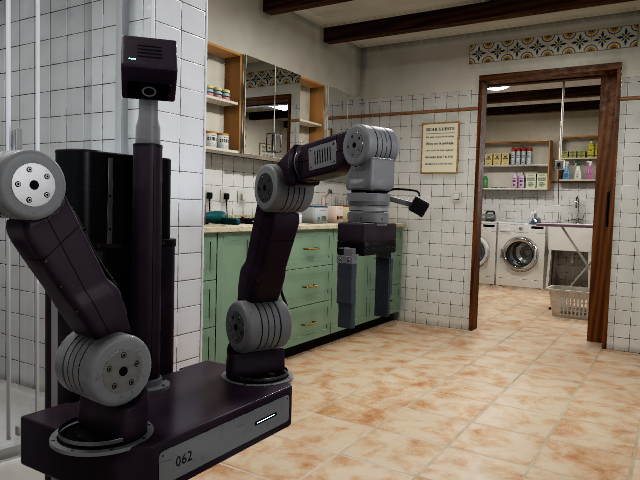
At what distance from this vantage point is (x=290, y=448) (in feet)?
7.716

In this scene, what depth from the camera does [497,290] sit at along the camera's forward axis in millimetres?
7309

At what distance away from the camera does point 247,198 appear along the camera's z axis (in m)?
3.984

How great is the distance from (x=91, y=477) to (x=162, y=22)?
1.600 meters

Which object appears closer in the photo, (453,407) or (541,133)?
(453,407)

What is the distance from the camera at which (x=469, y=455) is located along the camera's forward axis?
7.654 ft

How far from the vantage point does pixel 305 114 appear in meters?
4.511

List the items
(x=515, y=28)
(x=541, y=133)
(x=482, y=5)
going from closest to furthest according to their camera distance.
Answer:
(x=482, y=5)
(x=515, y=28)
(x=541, y=133)

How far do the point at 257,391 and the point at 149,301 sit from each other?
0.260 m

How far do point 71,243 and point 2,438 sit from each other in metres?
1.525

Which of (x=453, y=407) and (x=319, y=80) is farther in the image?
(x=319, y=80)

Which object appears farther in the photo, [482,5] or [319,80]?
[319,80]

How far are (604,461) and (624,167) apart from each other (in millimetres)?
2544

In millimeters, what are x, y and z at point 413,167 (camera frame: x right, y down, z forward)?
(804, -624, 5011)

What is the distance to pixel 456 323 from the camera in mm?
4854

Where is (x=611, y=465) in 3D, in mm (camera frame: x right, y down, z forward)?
(1140, 882, 2277)

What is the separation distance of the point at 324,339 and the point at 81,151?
3296 millimetres

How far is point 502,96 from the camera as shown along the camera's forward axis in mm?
7003

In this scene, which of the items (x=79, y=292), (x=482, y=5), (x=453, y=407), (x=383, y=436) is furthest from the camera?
(x=482, y=5)

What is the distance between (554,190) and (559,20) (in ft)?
12.887

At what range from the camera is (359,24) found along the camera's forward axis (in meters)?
4.515

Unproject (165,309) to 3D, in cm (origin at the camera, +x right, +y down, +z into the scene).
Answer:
(-31.3, 14.1, 118.0)

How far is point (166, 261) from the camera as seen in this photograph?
117.6cm
